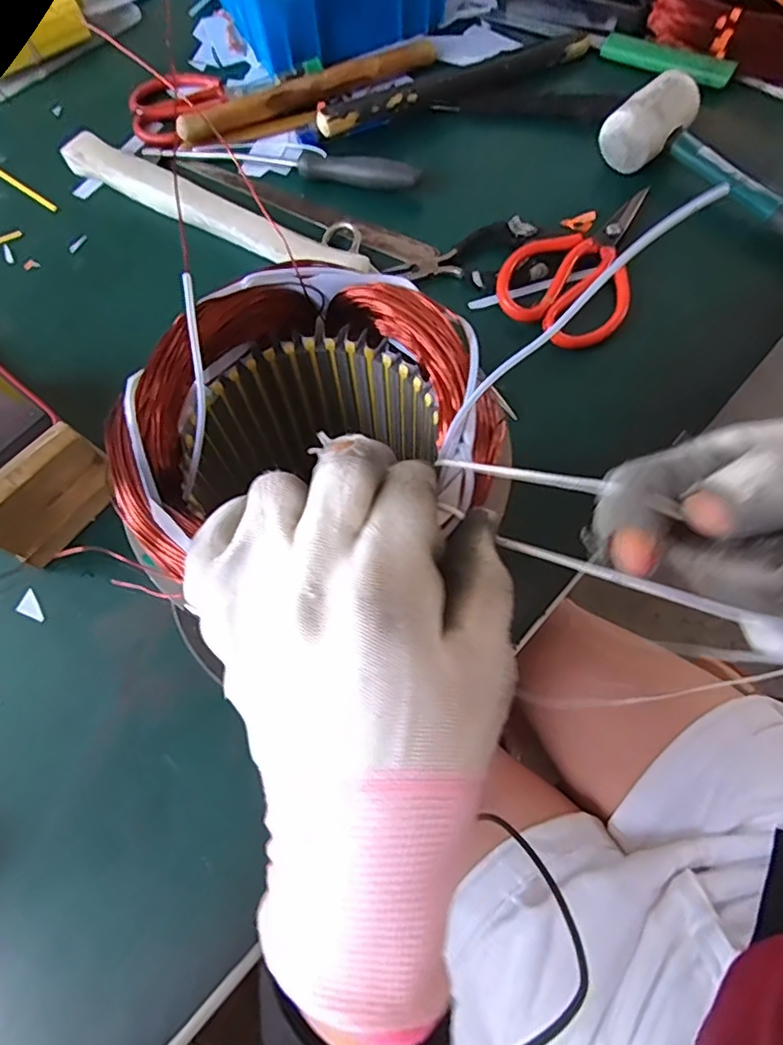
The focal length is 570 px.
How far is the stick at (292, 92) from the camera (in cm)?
51.4
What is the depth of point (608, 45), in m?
0.52
